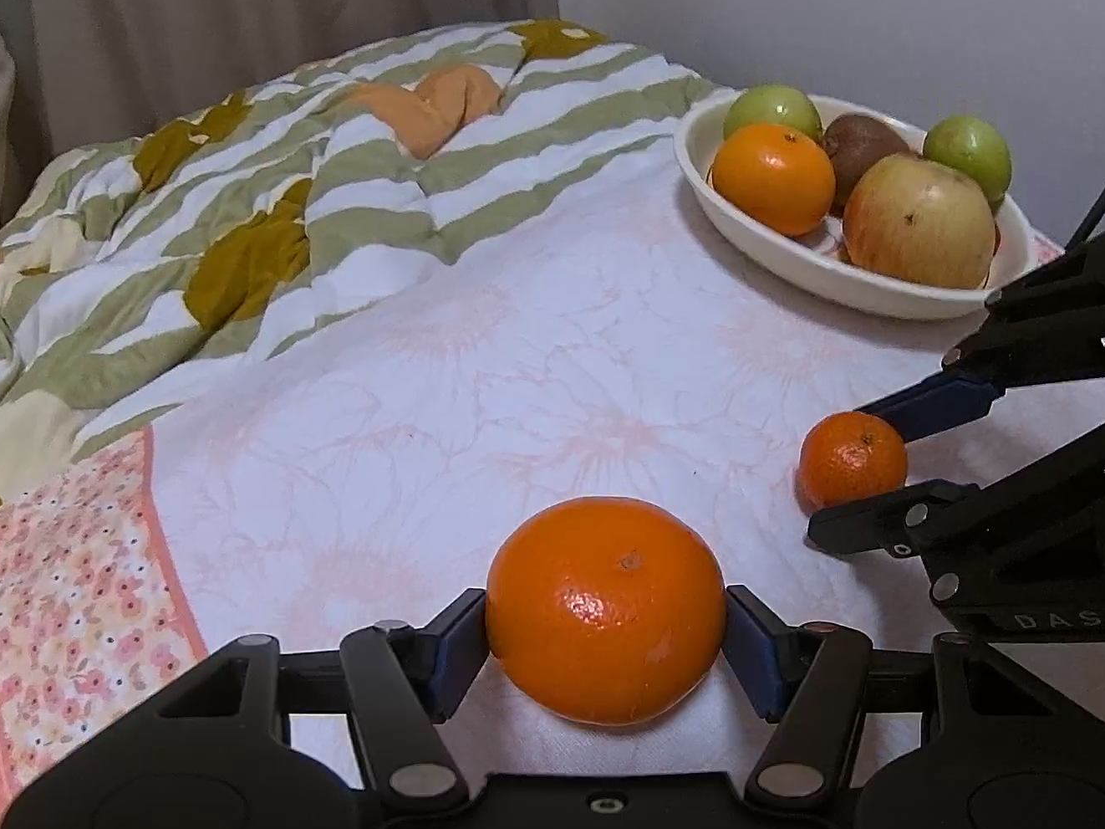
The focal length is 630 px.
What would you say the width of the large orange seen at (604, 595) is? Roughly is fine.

The width of the large orange seen at (604, 595) is 5 cm.

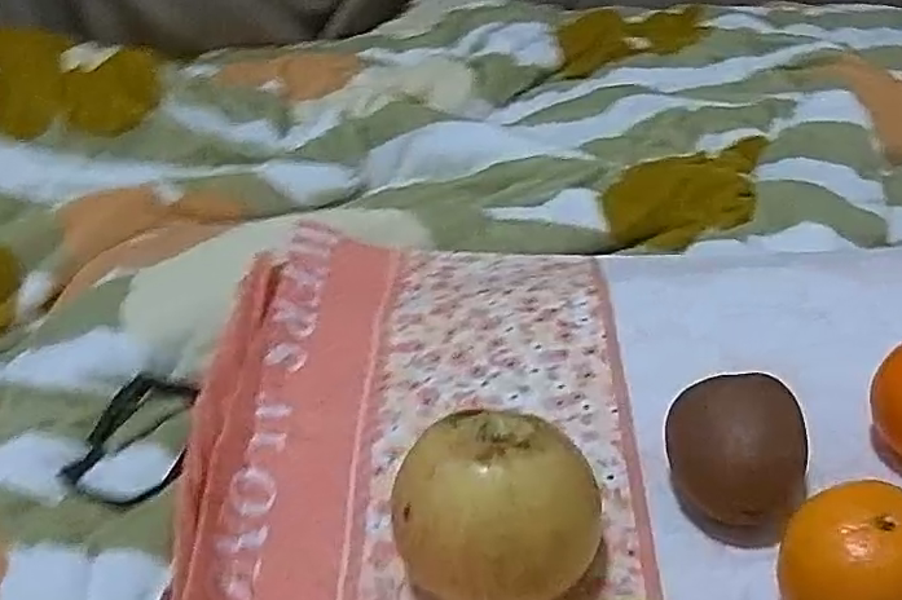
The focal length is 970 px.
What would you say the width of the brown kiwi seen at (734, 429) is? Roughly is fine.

The width of the brown kiwi seen at (734, 429) is 5 cm.

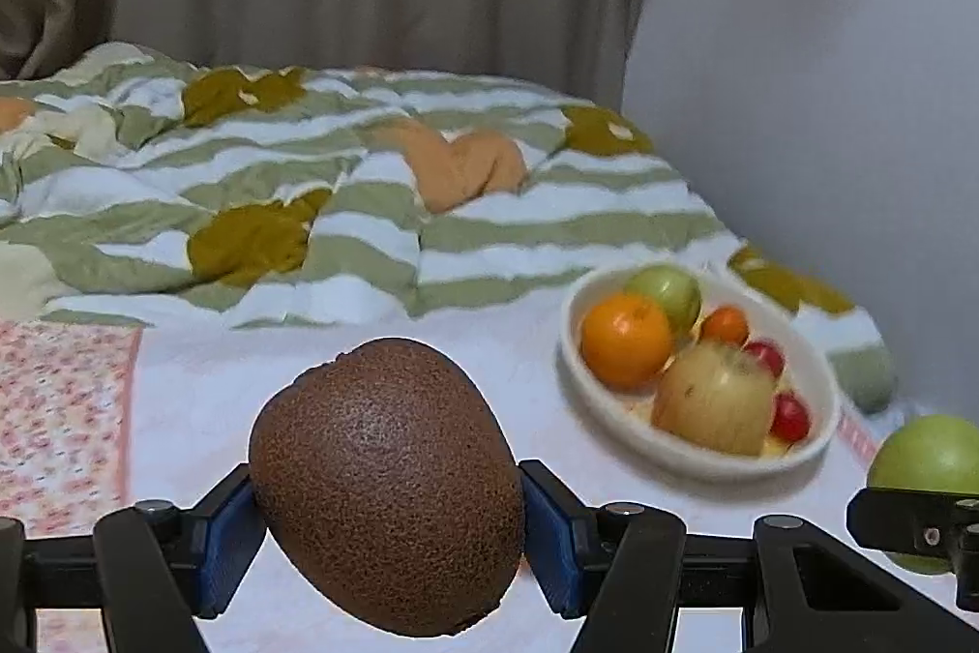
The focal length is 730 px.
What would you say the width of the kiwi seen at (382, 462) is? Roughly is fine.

The width of the kiwi seen at (382, 462) is 5 cm.

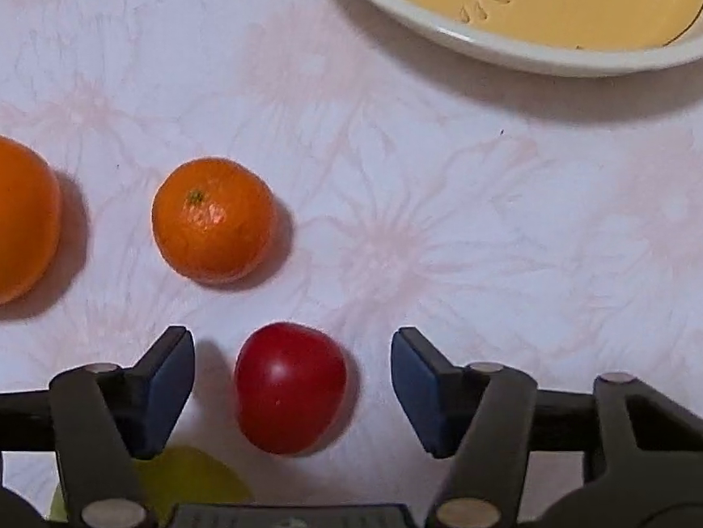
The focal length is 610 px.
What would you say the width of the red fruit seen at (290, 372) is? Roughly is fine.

The width of the red fruit seen at (290, 372) is 3 cm.

